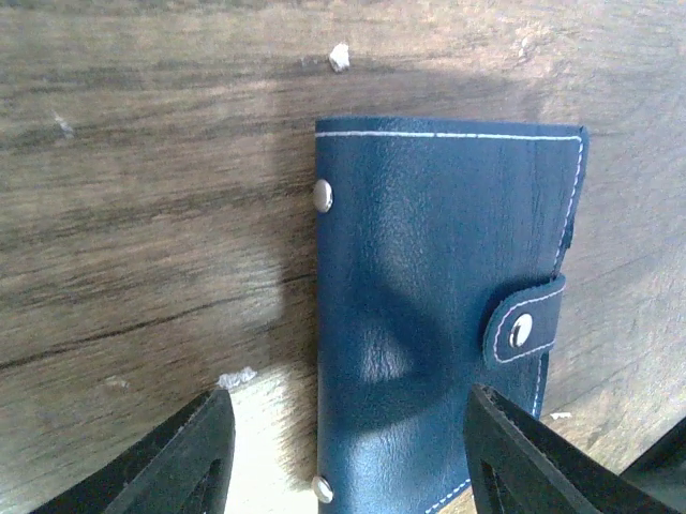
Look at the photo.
- Kindly provide the distance between the spot at pixel (353, 405) and the spot at pixel (327, 429). [cm] Just the number.
= 1.1
- What distance is the spot at pixel (271, 478) from the camera at (cm)? Just the number.
= 11.2
- Report the depth value at the spot at pixel (167, 112). [cm] Just the number.
= 8.0
- Range to the spot at pixel (353, 405) (cm)? Just the number.
= 9.2
- Looking at this photo, is the spot at pixel (383, 180) or the spot at pixel (588, 223) farther from where the picture was taken?
= spot at pixel (588, 223)
- How far do you reckon the spot at pixel (383, 180) is from the spot at pixel (271, 478) (cm)? Just the number.
= 8.5
- From the camera, how far is the spot at pixel (327, 429) (cm)? Just the number.
= 9.8
